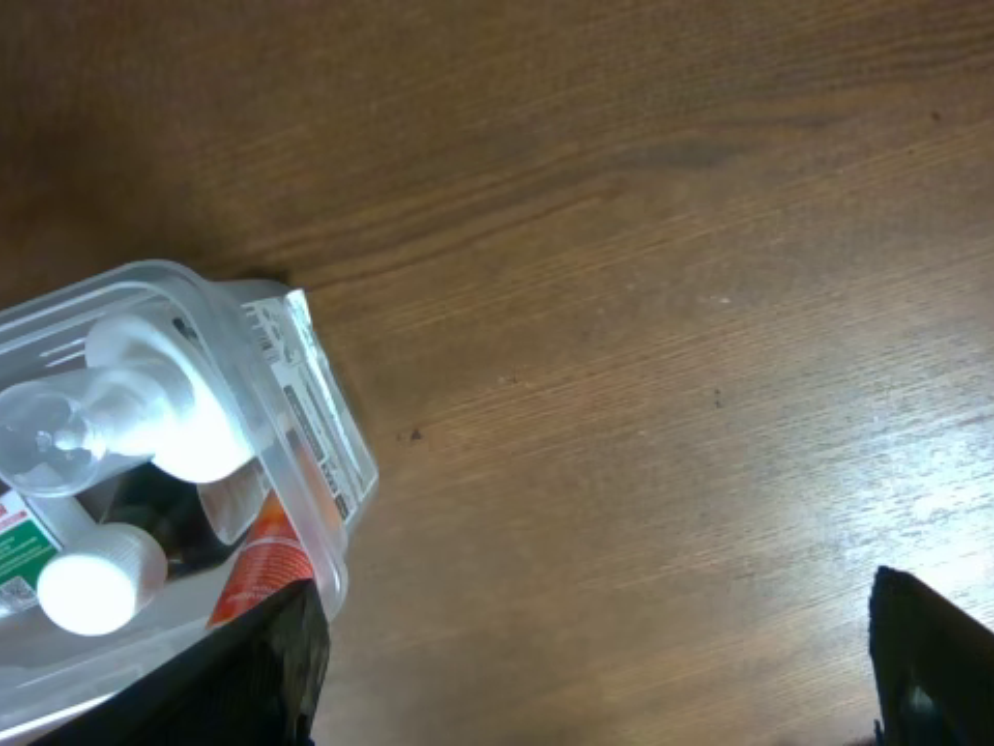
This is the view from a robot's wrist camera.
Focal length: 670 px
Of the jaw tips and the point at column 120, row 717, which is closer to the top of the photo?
The jaw tips
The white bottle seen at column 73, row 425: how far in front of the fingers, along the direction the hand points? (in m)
About 0.074 metres
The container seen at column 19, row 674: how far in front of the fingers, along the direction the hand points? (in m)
About 0.153 metres
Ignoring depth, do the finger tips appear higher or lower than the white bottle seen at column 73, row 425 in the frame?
Lower
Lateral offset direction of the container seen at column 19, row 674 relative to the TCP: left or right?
Left
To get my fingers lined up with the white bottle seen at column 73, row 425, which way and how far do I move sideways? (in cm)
Left 12.6 centimetres
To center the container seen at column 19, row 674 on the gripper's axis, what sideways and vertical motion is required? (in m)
Left 0.262 metres / down 0.190 metres
